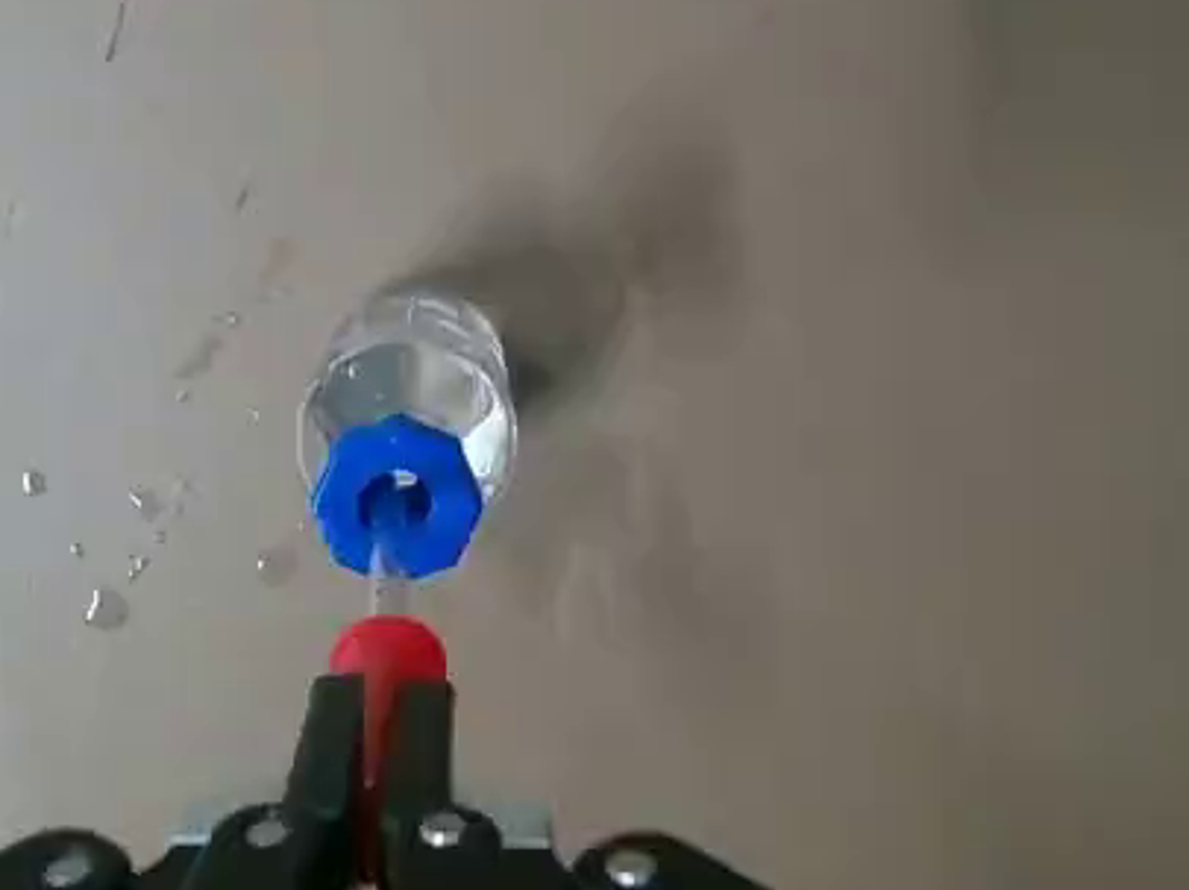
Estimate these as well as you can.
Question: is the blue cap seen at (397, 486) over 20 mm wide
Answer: Yes.

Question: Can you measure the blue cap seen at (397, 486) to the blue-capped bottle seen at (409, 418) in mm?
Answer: Around 15 mm.

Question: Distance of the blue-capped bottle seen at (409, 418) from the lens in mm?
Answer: Around 244 mm.

